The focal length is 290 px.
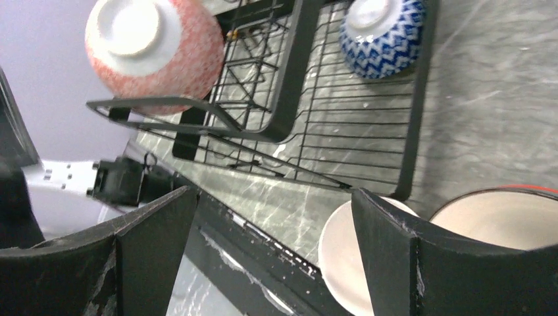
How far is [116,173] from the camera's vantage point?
19.38 inches

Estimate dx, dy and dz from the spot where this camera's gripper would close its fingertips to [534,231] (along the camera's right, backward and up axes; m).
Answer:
(0.144, -0.007, -0.023)

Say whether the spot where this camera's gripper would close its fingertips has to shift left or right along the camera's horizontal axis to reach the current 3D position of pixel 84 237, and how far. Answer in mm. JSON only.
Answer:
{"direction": "left", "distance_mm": 50}

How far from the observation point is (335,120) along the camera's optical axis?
40.7 centimetres

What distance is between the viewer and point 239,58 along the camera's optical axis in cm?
58.4

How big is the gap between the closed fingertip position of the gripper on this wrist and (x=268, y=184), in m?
0.308

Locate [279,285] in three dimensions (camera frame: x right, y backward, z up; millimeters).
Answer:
(-7, -394, -178)

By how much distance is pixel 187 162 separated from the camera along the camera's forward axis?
60.5cm

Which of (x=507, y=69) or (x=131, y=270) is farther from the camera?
(x=507, y=69)

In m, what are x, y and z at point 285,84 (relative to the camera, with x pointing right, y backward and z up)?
(0.001, -0.143, 0.036)

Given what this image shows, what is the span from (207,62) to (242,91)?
12.27 inches

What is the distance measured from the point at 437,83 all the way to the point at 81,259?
0.370 meters

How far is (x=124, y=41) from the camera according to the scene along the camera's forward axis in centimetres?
20.6

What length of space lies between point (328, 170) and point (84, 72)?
64.8cm

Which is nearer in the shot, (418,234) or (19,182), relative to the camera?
(418,234)

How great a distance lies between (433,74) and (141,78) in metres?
0.317

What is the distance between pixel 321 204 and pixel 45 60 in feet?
2.232

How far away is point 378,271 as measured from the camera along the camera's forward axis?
0.107 metres

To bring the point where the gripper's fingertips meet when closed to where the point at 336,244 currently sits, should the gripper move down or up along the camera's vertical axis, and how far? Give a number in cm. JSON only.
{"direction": "down", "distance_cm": 7.8}

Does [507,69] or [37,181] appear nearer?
[507,69]

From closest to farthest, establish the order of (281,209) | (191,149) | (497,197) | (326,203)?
(497,197) < (326,203) < (281,209) < (191,149)

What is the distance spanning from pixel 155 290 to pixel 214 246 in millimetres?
404

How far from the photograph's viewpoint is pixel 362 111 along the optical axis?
38.5 centimetres

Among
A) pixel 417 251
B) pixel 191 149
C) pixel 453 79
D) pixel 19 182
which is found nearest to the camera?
pixel 417 251

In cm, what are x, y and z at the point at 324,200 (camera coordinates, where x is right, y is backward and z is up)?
(5.5, -38.8, -5.9)

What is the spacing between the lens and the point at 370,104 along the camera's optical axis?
0.381 m

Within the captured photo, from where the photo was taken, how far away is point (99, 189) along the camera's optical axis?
1.566 ft
